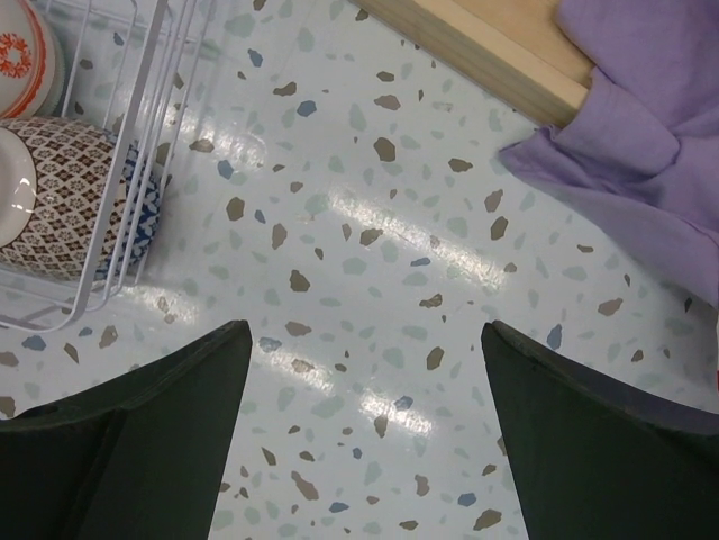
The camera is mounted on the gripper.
Measured sideways from the fingers, the position of the orange-patterned bowl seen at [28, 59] is 9 in to the left.
